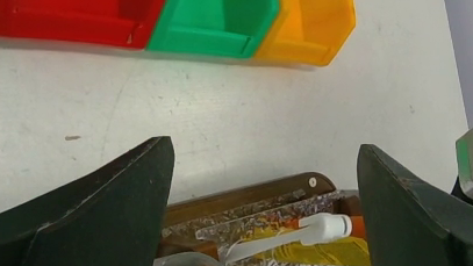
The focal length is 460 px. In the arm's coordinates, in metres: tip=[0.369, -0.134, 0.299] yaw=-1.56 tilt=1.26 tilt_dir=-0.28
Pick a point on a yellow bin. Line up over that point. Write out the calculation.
Yellow bin: at (316, 20)
Where the gripper would land: (30, 187)
Gap right in the picture ~ 0.286 m
Gap up in the picture ~ 0.221 m
Picture right, in the arm's axes = (cos(yaw), sin(yaw)) = (cos(-1.56), sin(-1.56)) = (0.011, -1.000)
Picture up, in the arm's axes = (-sin(yaw), cos(yaw)) = (1.000, 0.011)
Move = gap right * picture right + gap up * picture up = 0.286 * (0.011, -1.000) + 0.221 * (1.000, 0.011) = (0.224, -0.284) m
Target = tip + move = (0.369, -0.134) + (0.224, -0.284) = (0.593, -0.418) m
Distance to move = sqrt(0.224**2 + (-0.284)**2) = 0.362 m
Already lined up (within 0.02 m)? 0.362 >= 0.02, so no
